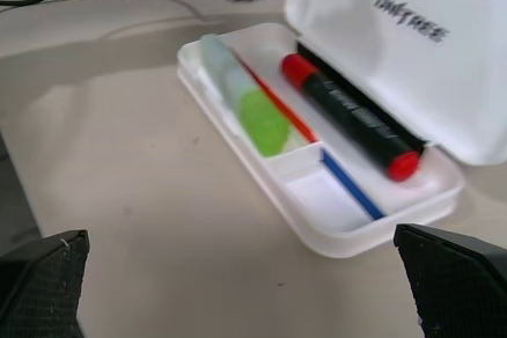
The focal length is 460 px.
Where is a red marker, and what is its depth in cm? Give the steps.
Position in the image: (387, 148)
Edges: (338, 128), (359, 105)
Size in the image = √((359 − 338)² + (128 − 105)²) = 31 px
Real size ≈ 1.7 cm
Distance = focal length × real size / size in the image = 460 × 1.7 / 31 = 25.2 cm
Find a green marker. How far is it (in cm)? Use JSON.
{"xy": [263, 122], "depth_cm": 26.0}
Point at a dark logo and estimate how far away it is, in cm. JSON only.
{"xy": [404, 15], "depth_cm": 25.8}
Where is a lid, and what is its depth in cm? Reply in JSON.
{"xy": [456, 26], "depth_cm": 23.2}
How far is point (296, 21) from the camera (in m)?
0.33
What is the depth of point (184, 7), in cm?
41.6
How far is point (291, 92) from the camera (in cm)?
31.1
